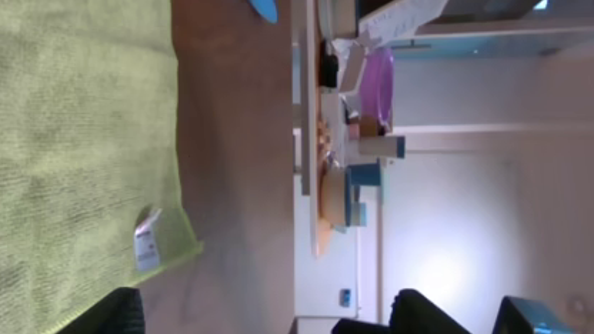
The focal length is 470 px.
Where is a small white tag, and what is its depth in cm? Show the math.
Pixel: (146, 240)
Edge pixels: (147, 217), (147, 270)
Size in pixels = 270 - 217 = 53 px
Physical size: about 3.3 cm
Distance = focal length * physical size / size in pixels = 470 * 3.3 / 53 = 29.3 cm
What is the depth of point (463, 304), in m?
3.210
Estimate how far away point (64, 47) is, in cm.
21.5
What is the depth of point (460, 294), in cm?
320.9
